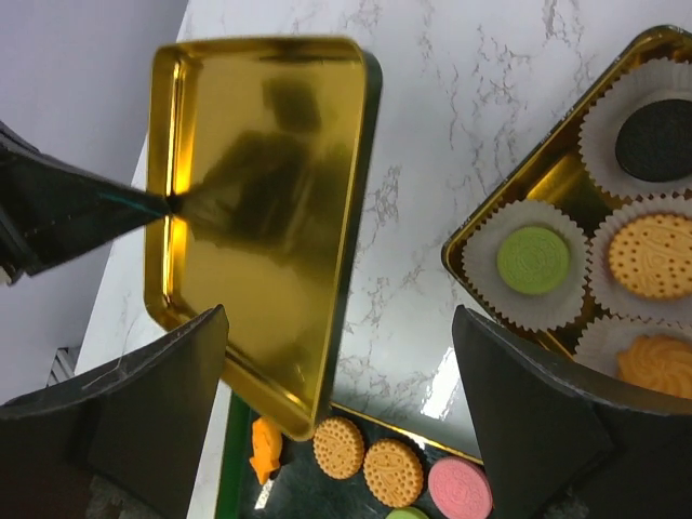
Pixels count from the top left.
Suppose a caption reads 'the green cookie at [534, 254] appears on the right side of the orange swirl'. Is the caption correct?
No.
If the gripper pushed the orange swirl sideways away from itself, which way would the orange swirl slide, right or left, from the camera's view?
Right.
To drag the tray at [551, 175] toward the centre of the photo, which way should it be pulled, left or right?
Left.
I want to add a text label beside the green cookie on its side facing the gripper. Should it go to the right or left of the green cookie?
Left.
